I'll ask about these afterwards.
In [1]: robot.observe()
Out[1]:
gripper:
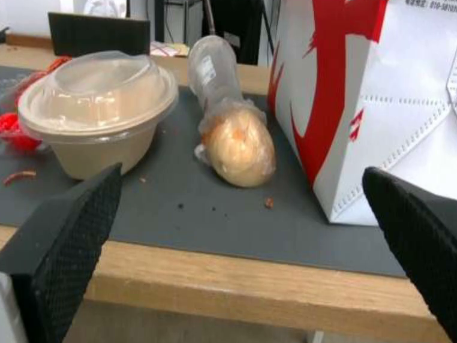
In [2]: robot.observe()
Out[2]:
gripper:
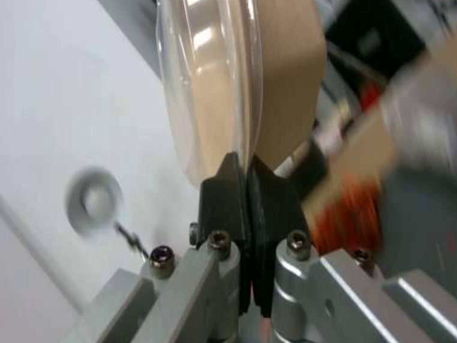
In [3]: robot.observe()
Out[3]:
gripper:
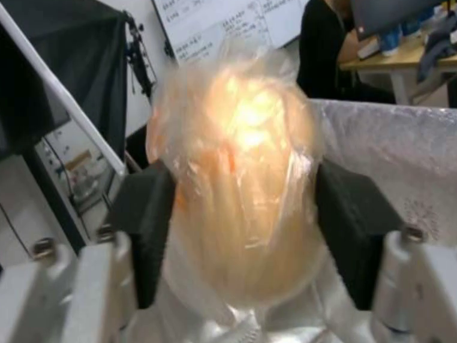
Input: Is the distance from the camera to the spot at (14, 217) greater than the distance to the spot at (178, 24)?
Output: No
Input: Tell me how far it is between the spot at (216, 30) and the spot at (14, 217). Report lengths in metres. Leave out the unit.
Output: 1.786
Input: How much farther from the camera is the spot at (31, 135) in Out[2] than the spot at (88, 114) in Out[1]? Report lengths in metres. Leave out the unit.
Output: 0.732
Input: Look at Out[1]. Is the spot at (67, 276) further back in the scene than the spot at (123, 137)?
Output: No
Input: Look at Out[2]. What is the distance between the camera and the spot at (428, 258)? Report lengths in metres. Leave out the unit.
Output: 0.330
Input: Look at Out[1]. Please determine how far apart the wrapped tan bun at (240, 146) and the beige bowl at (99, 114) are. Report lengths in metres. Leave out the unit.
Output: 0.146
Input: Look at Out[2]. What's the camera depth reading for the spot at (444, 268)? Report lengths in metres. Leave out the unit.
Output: 0.306
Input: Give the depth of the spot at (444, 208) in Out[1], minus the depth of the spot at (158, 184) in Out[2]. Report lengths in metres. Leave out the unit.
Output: -0.856
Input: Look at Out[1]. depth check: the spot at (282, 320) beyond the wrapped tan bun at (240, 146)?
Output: No
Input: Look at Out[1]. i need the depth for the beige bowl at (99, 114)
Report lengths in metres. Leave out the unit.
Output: 0.280
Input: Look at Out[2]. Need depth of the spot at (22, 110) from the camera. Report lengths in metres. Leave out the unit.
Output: 0.994
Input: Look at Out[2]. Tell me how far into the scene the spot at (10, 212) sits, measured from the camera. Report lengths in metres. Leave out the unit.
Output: 1.097
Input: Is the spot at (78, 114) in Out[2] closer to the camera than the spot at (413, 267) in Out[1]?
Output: No
